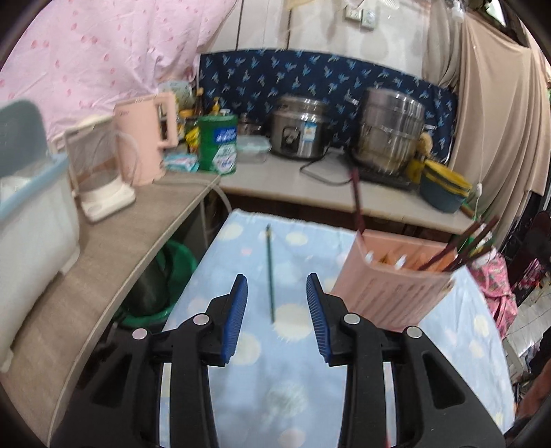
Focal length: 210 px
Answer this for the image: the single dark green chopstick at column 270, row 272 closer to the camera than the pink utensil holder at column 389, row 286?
no
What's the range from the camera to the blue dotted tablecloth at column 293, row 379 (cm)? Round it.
about 21 centimetres
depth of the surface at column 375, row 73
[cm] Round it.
about 77 centimetres
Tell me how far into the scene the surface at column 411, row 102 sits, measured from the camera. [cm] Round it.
about 54 centimetres
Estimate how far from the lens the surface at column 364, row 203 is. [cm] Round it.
about 59 centimetres
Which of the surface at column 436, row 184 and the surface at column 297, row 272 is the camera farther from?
the surface at column 436, row 184
